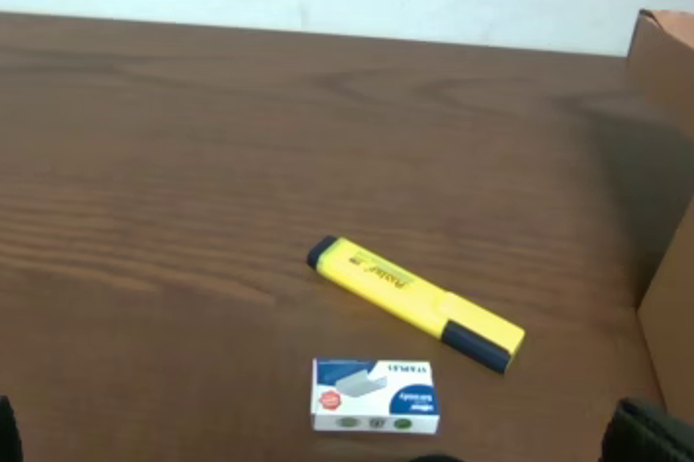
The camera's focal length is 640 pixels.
### find the forward offset of the yellow highlighter from the fingertips along the gripper's pointing direction
0.180 meters.

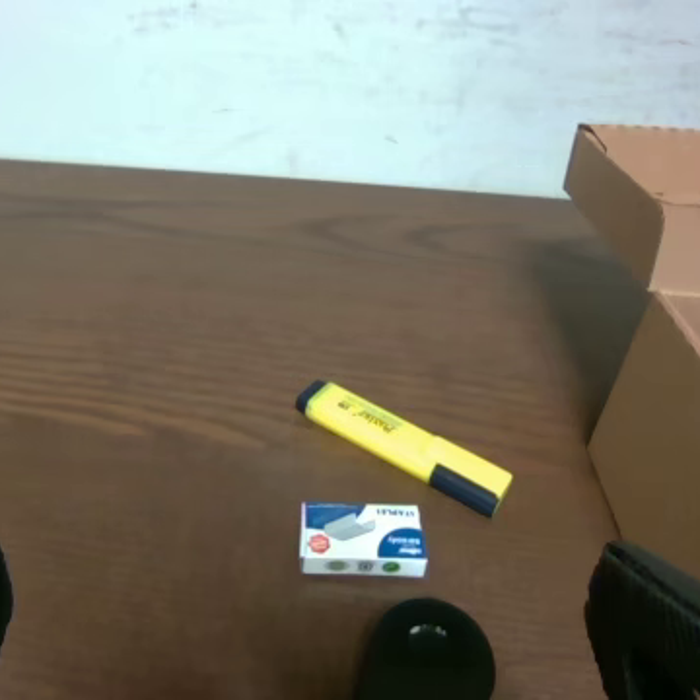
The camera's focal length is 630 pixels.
### find the forward offset of the yellow highlighter from the fingertips along the gripper's pointing direction
0.184 meters.

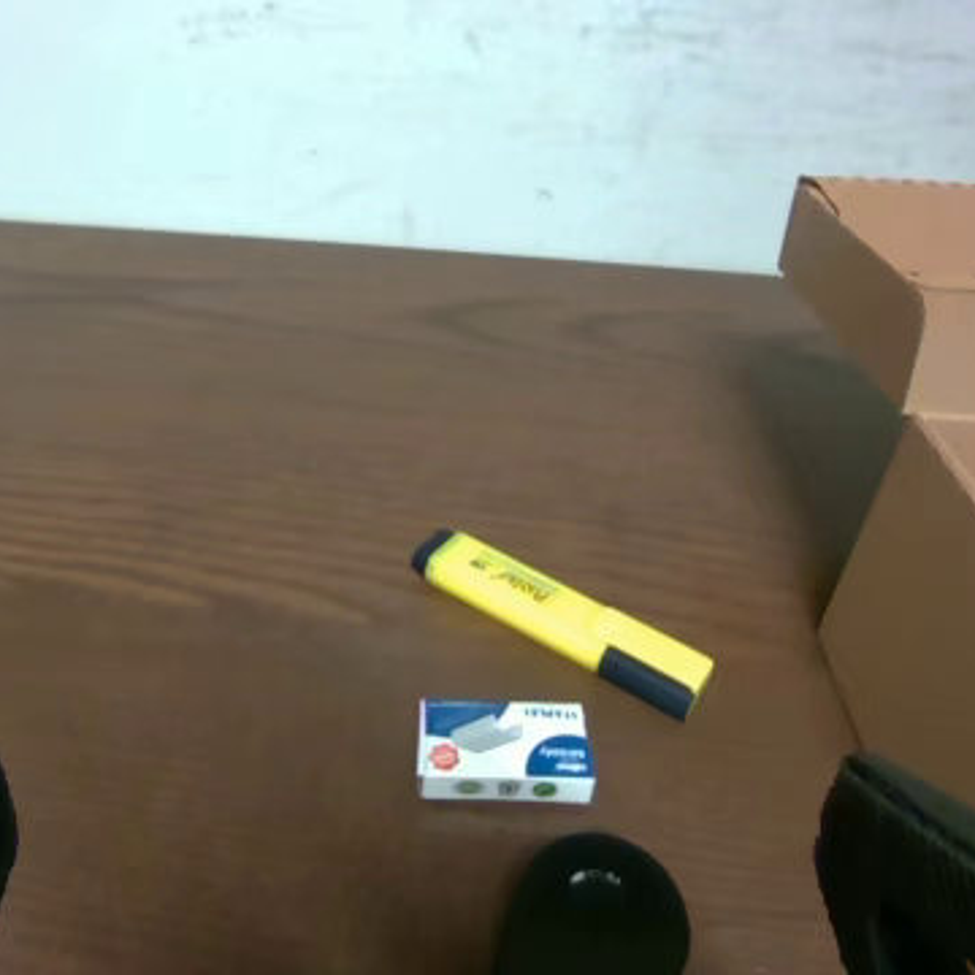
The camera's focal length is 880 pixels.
### find the forward offset of the yellow highlighter from the fingertips along the gripper's pointing direction
0.180 meters.

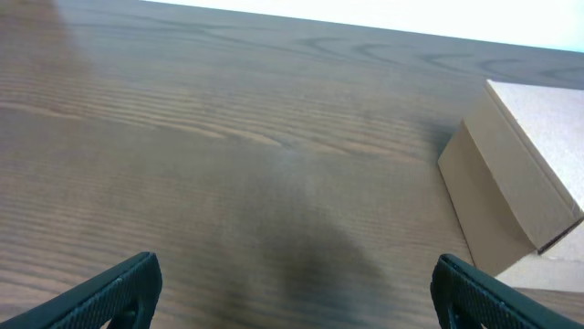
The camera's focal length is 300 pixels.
### find the forward offset of the small white box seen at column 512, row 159 from the fingertips along the gripper's pointing direction
0.115 meters.

